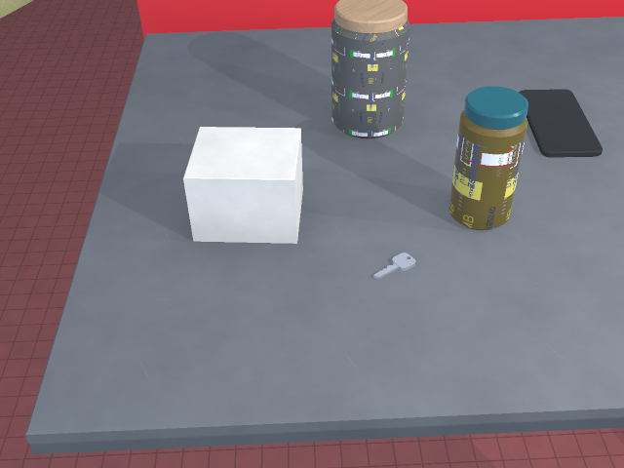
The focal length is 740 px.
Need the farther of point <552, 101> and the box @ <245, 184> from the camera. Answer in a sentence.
Looking at point <552, 101> and the box @ <245, 184>, the one further back is point <552, 101>.

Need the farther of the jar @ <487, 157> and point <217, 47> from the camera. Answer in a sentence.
Looking at the jar @ <487, 157> and point <217, 47>, the one further back is point <217, 47>.

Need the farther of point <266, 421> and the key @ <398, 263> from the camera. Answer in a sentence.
Looking at point <266, 421> and the key @ <398, 263>, the one further back is the key @ <398, 263>.

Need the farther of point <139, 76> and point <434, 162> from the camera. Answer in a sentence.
Looking at point <139, 76> and point <434, 162>, the one further back is point <139, 76>.

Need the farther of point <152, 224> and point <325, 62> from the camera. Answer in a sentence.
Looking at point <152, 224> and point <325, 62>, the one further back is point <325, 62>.

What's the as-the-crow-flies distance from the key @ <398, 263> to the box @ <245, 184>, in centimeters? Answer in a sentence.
Between the key @ <398, 263> and the box @ <245, 184>, the distance is 16.2 cm.

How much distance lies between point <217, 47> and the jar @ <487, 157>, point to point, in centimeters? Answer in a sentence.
Going straight from point <217, 47> to the jar @ <487, 157> covers 52.6 cm.

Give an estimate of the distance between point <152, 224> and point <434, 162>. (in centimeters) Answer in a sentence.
Measured point to point, point <152, 224> and point <434, 162> are 31.9 cm apart.

